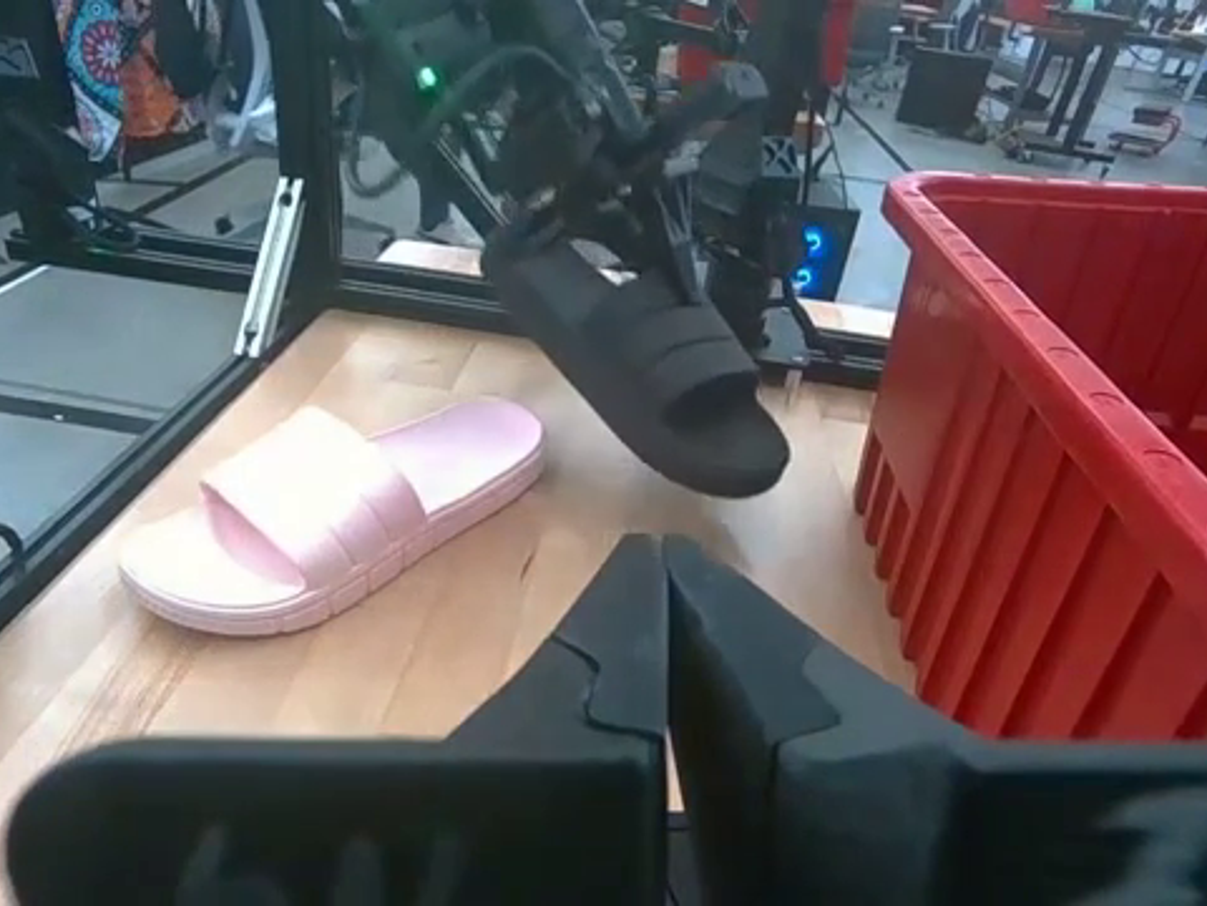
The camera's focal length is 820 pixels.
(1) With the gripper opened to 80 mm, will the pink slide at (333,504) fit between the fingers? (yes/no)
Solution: no
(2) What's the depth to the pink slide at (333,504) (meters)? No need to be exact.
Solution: 0.41 m
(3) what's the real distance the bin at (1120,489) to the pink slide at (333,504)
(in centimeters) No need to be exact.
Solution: 33 cm
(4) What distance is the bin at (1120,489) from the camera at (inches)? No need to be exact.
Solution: 9 in
